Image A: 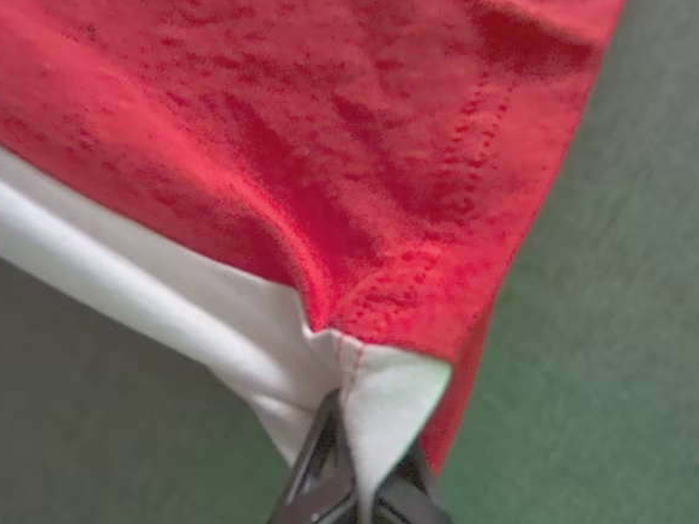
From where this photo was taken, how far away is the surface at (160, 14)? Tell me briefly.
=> Roughly 15.2 cm.
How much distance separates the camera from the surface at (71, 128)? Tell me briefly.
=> Depth: 13.8 cm.
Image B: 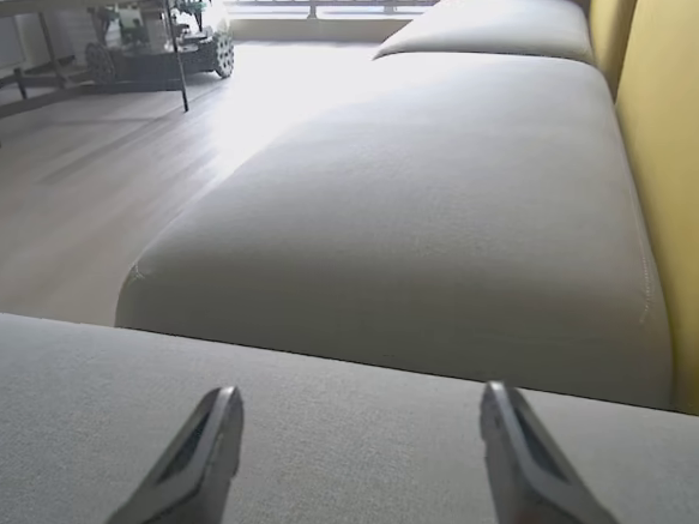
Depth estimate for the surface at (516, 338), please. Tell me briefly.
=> I'd say 49.7 cm.
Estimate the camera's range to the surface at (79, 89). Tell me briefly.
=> The depth is 248.0 cm.
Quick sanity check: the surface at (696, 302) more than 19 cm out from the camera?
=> Yes.
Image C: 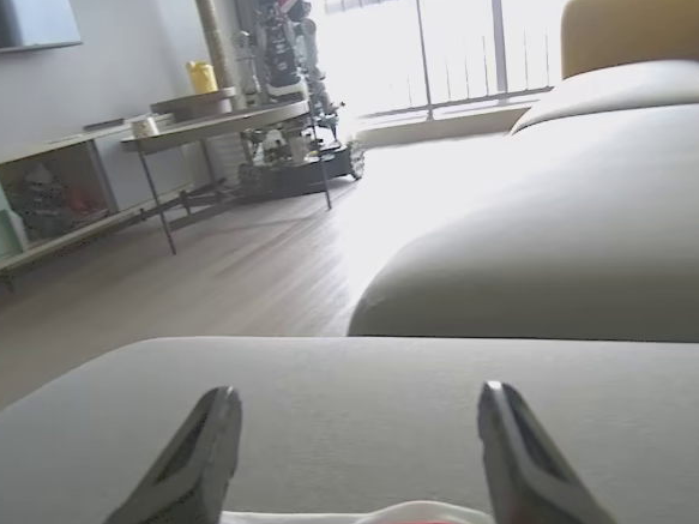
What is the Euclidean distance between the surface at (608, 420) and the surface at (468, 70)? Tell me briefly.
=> 296.3 cm
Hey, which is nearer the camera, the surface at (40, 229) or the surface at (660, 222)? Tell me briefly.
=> The surface at (660, 222) sits closer.
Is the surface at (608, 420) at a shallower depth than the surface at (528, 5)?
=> Yes.
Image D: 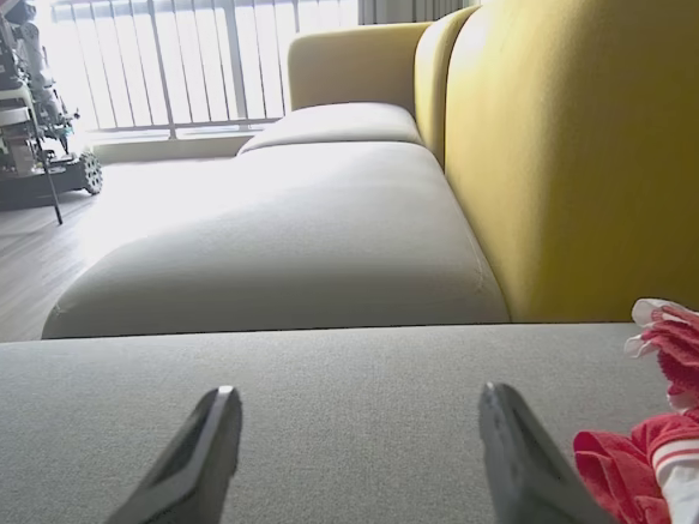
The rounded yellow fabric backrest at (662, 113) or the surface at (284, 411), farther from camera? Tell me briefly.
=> I'd go with the rounded yellow fabric backrest at (662, 113).
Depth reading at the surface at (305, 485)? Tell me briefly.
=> I'd say 28.5 cm.
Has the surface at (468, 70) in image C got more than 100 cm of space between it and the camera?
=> Yes.
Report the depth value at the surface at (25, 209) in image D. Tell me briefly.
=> The depth is 240.7 cm.
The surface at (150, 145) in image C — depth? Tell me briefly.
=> About 210.0 cm.
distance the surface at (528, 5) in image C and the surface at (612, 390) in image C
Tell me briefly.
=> Close to 289.0 cm.
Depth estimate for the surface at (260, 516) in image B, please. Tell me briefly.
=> About 28.5 cm from the camera.
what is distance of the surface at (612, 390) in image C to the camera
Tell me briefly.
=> The camera is 34.6 cm from the surface at (612, 390) in image C.
